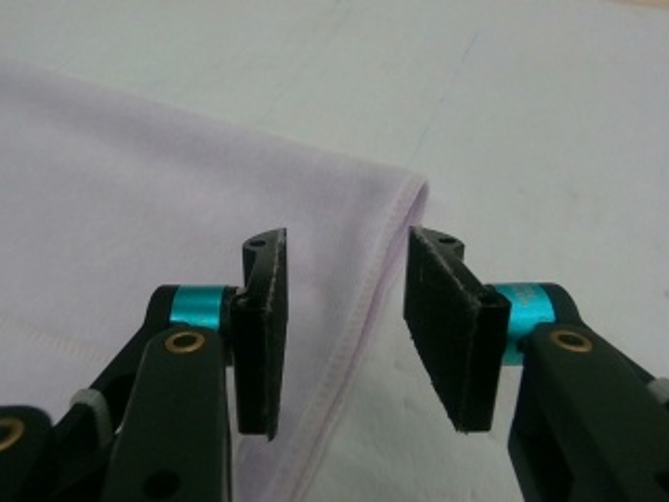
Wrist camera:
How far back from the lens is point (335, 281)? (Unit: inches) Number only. 6.3
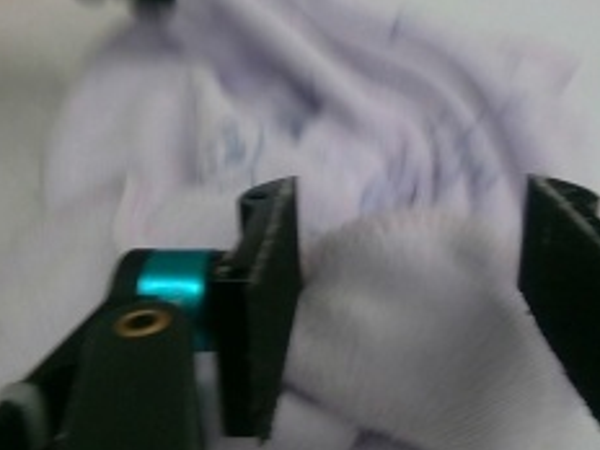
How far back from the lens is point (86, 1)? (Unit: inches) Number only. 13.6
